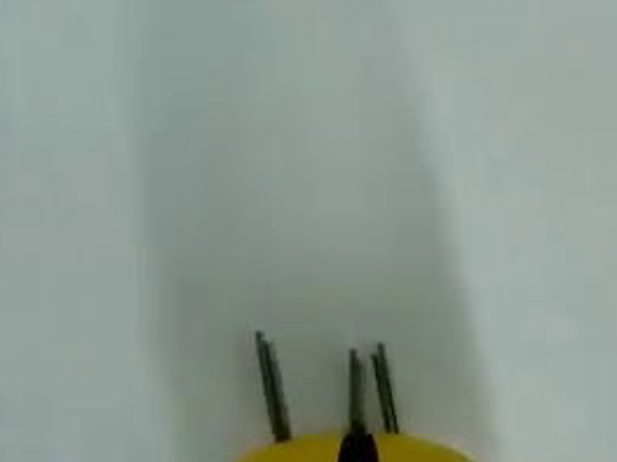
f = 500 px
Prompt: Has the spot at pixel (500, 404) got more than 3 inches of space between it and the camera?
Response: Yes.

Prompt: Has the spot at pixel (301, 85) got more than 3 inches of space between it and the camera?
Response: Yes.

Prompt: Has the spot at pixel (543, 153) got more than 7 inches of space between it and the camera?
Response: No.

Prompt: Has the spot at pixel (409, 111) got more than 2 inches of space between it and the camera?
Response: Yes.

